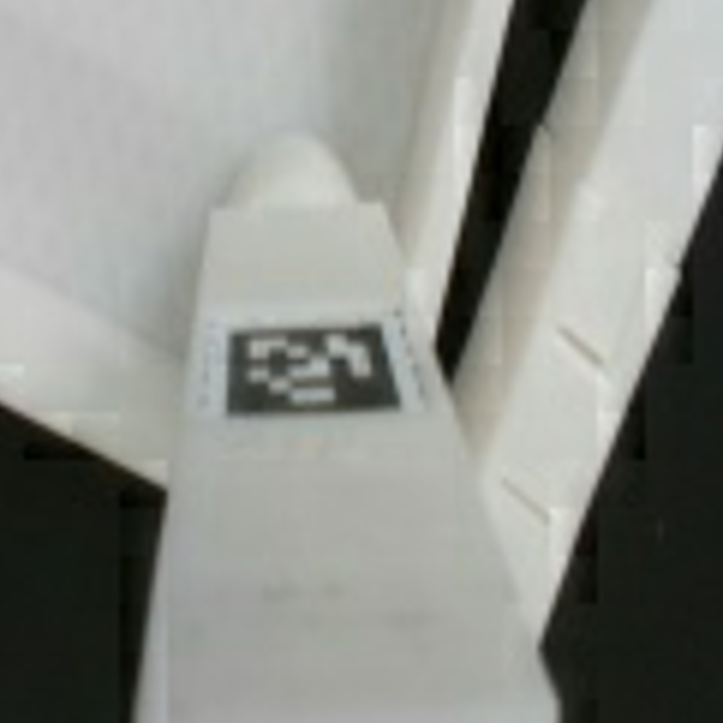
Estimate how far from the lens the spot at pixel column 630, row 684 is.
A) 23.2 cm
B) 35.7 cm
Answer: A
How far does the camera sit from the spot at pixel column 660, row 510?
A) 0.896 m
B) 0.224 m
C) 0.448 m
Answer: B
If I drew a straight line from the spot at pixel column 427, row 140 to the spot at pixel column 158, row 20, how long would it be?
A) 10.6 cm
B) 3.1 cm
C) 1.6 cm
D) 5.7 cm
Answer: D
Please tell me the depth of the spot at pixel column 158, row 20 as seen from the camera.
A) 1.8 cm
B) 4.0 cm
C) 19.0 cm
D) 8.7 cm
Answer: C
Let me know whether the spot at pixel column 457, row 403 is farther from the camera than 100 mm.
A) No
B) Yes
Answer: B
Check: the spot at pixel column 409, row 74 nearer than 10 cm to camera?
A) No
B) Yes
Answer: A
